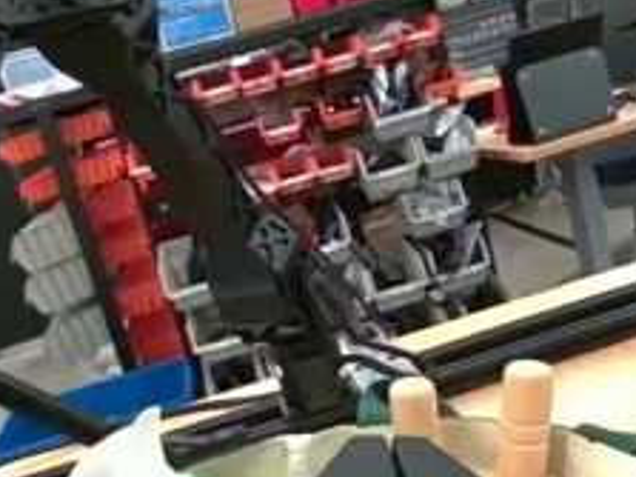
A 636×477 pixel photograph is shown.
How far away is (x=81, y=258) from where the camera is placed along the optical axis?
283.7cm

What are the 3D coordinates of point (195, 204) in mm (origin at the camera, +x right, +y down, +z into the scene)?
(-89, -23, 664)

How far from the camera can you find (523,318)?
0.83 m

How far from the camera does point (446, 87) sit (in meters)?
2.42

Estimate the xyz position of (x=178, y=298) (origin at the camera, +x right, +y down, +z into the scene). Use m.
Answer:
(-0.361, 0.157, 2.354)

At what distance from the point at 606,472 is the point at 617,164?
290.9cm

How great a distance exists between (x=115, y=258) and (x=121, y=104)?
2.25 meters

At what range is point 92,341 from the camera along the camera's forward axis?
9.516 ft

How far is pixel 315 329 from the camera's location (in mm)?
727

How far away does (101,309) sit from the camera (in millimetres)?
2854

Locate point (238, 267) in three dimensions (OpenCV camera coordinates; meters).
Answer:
(-0.060, 0.023, 0.689)

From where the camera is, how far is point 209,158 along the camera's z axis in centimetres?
65.2

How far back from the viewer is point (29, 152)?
2787mm

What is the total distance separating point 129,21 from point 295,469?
0.34 m

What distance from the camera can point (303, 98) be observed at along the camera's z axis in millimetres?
2375
